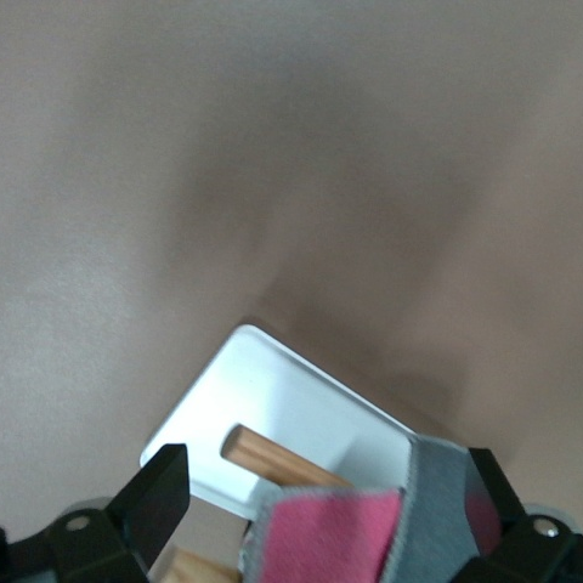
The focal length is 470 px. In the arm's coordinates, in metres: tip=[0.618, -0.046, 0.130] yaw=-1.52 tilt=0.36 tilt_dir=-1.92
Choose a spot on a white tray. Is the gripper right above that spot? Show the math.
White tray: at (255, 385)
Where the gripper would land: (271, 355)
Error right in the image ≈ -0.010 m
Error up in the image ≈ -0.019 m
Image right, in the arm's axes = (cos(yaw), sin(yaw)) = (cos(-1.52), sin(-1.52)) = (0.051, -0.999)
Image up, in the arm's axes = (-sin(yaw), cos(yaw)) = (0.999, 0.051)
Move = error right × image right + error up × image up = -0.010 × (0.051, -0.999) + (-0.019) × (0.999, 0.051) = (-0.019, 0.009) m
New position = tip + move = (0.618, -0.046) + (-0.019, 0.009) = (0.599, -0.037) m
Distance to move = √((-0.019)² + 0.009²) = 0.021 m
Lined up (within 0.02 m)? 0.021 ≥ 0.02, so no
